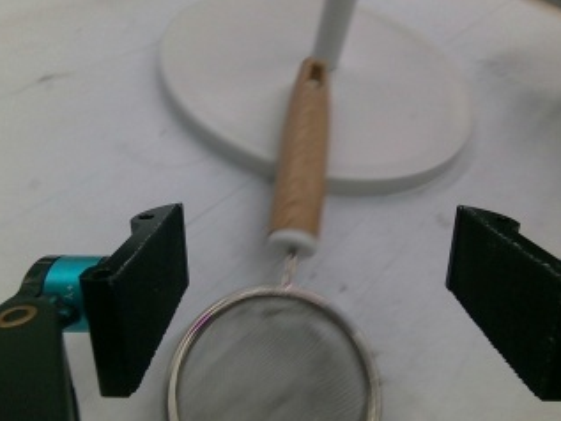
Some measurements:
Say whether the spot at x=177, y=266 sits closer to the lens than the strainer at x=278, y=358 does.
yes
Say whether the spot at x=250, y=328 sits closer to the lens than the spot at x=96, y=200 does.
yes
Say whether the spot at x=30, y=43 sits closer to the lens than the spot at x=179, y=149 does.
no
